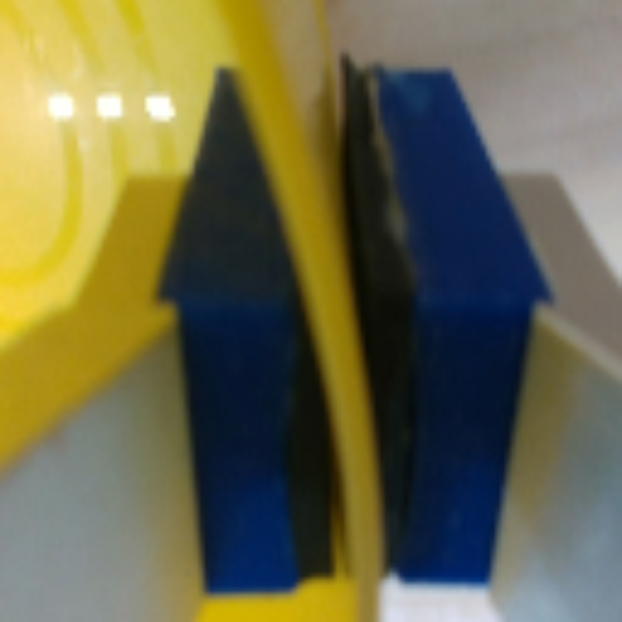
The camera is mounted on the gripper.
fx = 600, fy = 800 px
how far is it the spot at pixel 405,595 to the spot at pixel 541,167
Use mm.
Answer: 103 mm
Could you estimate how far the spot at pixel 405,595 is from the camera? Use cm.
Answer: 18.3 cm
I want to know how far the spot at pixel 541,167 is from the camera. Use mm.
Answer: 136 mm
